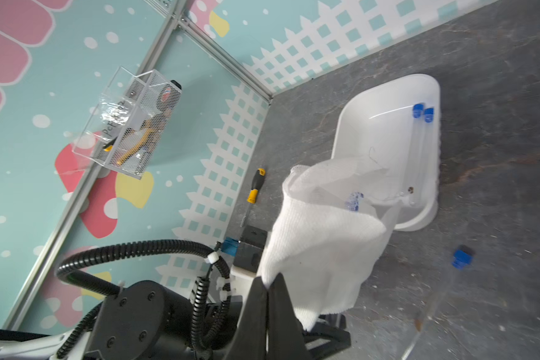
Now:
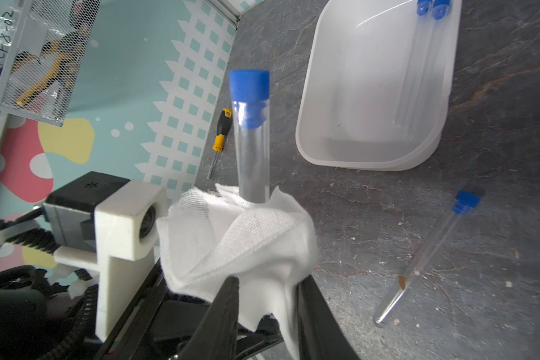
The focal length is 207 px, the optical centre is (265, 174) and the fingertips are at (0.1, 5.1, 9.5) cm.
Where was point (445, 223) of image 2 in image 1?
[448, 276]
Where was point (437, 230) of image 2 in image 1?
[442, 282]
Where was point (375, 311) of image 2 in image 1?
[398, 353]
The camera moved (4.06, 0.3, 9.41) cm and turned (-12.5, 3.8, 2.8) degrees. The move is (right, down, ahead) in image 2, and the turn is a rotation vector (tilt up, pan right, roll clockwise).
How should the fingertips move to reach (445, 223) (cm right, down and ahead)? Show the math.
Match in image 1: (448, 276)
Lens distortion: small
With the camera's turn undone = (448, 276) rotated by (12.5, -3.8, -2.8) degrees = (416, 214)
Parallax in x = 416 - 445 = -29 px
Pixels from centre = 416 - 265 = 151 px
Depth = (focal length * move right - pixels from centre * move ahead) / parallax = (207 * 4.06 - 151 * 9.41) / (-29) = (840.42 - 1420.91) / (-29) = -580.49 / (-29) = 20.0 cm
Right of the camera ~ 17.4 cm
Down from the camera ~ 4.5 cm
From the fingertips = (right, down, depth) - fingertips = (17.4, 4.5, 20.0) - (0.1, 5.1, 9.5) = (17.3, -0.6, 10.5) cm
Between the fingers? no
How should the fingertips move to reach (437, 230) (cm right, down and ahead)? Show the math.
Match in image 1: (442, 282)
Lens distortion: small
With the camera's turn undone = (442, 282) rotated by (12.5, -3.8, -2.8) degrees = (411, 219)
Parallax in x = 411 - 437 = -26 px
Pixels from centre = 411 - 265 = 146 px
Depth = (focal length * move right - pixels from centre * move ahead) / parallax = (207 * 4.06 - 146 * 9.41) / (-26) = (840.42 - 1373.86) / (-26) = -533.44 / (-26) = 20.5 cm
Right of the camera ~ 17.0 cm
Down from the camera ~ 5.2 cm
From the fingertips = (right, down, depth) - fingertips = (17.0, 5.2, 20.5) - (0.1, 5.1, 9.5) = (16.9, 0.1, 11.0) cm
Between the fingers? no
